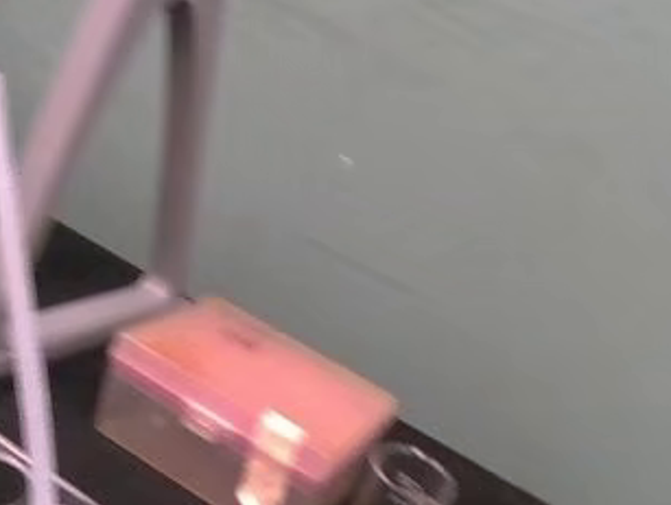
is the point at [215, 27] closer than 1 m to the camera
yes
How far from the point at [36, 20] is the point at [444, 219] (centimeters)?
49.1 cm
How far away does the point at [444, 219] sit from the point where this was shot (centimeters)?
77.7 cm
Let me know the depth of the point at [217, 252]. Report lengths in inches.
35.0 in
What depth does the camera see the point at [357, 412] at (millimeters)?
399 mm
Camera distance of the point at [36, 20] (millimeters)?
928 mm
